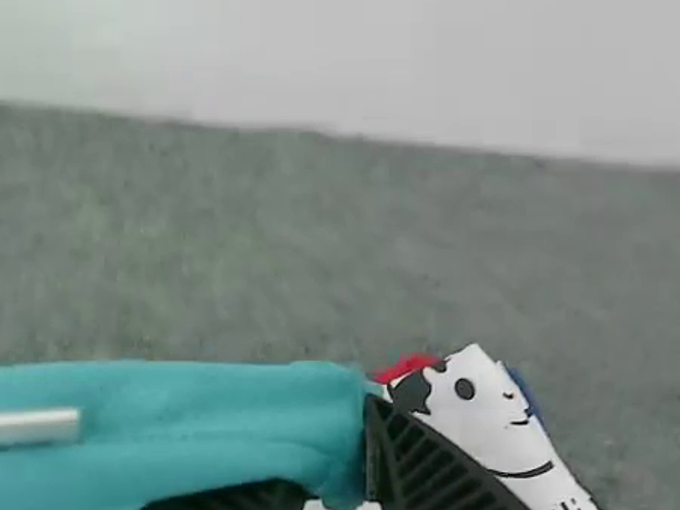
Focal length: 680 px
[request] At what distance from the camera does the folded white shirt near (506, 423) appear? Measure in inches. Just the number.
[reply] 13.2
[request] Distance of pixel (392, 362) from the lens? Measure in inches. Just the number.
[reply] 17.1
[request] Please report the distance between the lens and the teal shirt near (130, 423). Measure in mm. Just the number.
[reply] 112
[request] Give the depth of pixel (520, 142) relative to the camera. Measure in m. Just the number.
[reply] 0.603
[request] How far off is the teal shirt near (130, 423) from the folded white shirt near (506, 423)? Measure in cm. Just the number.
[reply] 25.9
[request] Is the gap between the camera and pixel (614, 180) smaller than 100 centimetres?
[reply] yes
